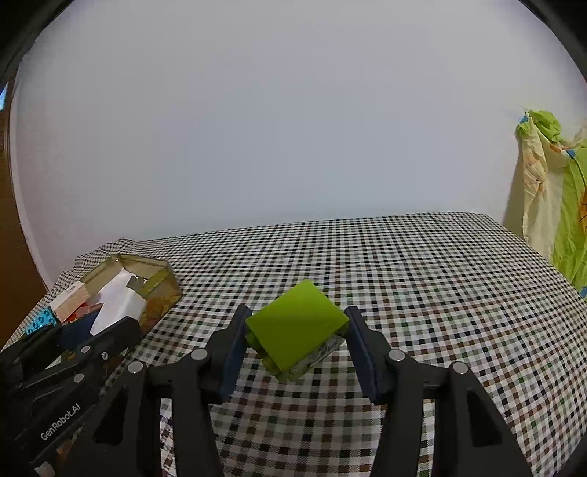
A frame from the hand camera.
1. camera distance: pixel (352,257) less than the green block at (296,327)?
no
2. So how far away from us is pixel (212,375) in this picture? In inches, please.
2.7 in
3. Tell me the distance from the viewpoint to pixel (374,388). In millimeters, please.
65 mm
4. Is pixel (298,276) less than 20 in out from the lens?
yes
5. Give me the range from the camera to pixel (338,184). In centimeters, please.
43.1 cm
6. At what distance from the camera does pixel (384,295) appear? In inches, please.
9.7 in
